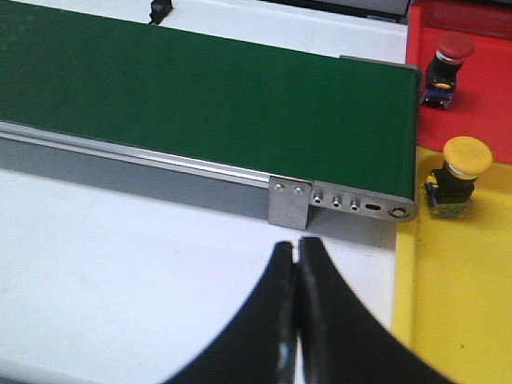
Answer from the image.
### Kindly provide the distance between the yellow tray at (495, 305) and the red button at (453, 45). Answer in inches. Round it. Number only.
9

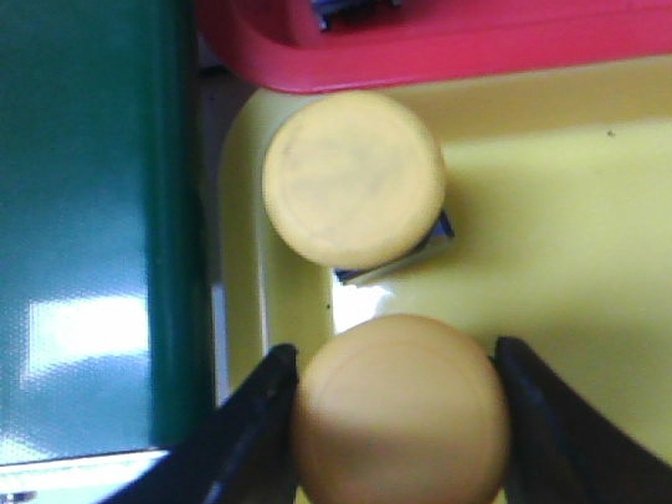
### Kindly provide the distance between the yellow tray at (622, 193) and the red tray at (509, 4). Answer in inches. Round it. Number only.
3

